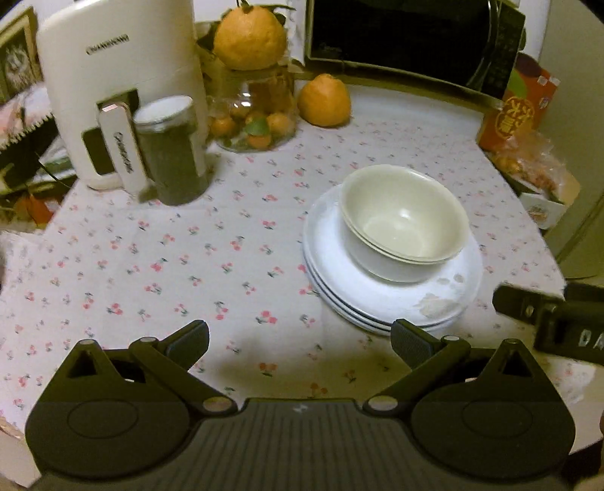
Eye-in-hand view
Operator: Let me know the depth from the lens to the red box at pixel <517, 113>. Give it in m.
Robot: 0.552
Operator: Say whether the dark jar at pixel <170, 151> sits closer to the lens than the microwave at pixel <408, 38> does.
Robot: Yes
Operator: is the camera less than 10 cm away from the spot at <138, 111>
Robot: No
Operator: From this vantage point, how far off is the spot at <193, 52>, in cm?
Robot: 27.7
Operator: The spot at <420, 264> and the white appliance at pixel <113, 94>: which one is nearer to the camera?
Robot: spot at <420, 264>
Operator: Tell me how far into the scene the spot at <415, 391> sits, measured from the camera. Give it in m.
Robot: 0.064
